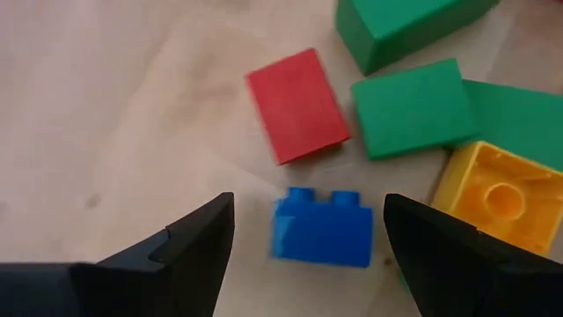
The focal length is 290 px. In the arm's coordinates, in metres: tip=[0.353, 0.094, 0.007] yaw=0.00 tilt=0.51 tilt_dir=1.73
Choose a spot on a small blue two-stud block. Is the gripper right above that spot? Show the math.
Small blue two-stud block: at (320, 231)
Where the gripper would land: (310, 211)
Error right in the image ≈ 0.004 m
Error up in the image ≈ -0.006 m
Image right, in the arm's axes = (cos(yaw), sin(yaw)) = (cos(0.00), sin(0.00)) = (1.000, 0.000)
Image up, in the arm's axes = (-sin(yaw), cos(yaw)) = (0.000, 1.000)
Move = error right · image right + error up · image up = 0.004 · (1.000, 0.000) + (-0.006) · (0.000, 1.000) = (0.004, -0.006) m
Target = tip + move = (0.353, 0.094) + (0.004, -0.006) = (0.357, 0.088) m
Distance to move = √(0.004² + (-0.006)²) = 0.007 m
Lined up (within 0.02 m)? 0.007 < 0.02, so yes
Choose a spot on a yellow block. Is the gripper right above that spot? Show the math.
Yellow block: at (497, 198)
Where the gripper would land: (310, 211)
Error right in the image ≈ 0.064 m
Error up in the image ≈ 0.004 m
Image right, in the arm's axes = (cos(yaw), sin(yaw)) = (cos(0.00), sin(0.00)) = (1.000, 0.000)
Image up, in the arm's axes = (-sin(yaw), cos(yaw)) = (0.000, 1.000)
Move = error right · image right + error up · image up = 0.064 · (1.000, 0.000) + 0.004 · (0.000, 1.000) = (0.064, 0.004) m
Target = tip + move = (0.353, 0.094) + (0.064, 0.004) = (0.417, 0.098) m
Distance to move = √(0.064² + 0.004²) = 0.064 m
Lined up (within 0.02 m)? 0.064 ≥ 0.02, so no
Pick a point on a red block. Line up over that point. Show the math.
Red block: at (297, 104)
Where the gripper would land: (310, 211)
Error right in the image ≈ -0.004 m
Error up in the image ≈ 0.040 m
Image right, in the arm's axes = (cos(yaw), sin(yaw)) = (cos(0.00), sin(0.00)) = (1.000, 0.000)
Image up, in the arm's axes = (-sin(yaw), cos(yaw)) = (0.000, 1.000)
Move = error right · image right + error up · image up = -0.004 · (1.000, 0.000) + 0.040 · (0.000, 1.000) = (-0.004, 0.040) m
Target = tip + move = (0.353, 0.094) + (-0.004, 0.040) = (0.349, 0.134) m
Distance to move = √((-0.004)² + 0.040²) = 0.040 m
Lined up already (within 0.02 m)? 0.040 ≥ 0.02, so no
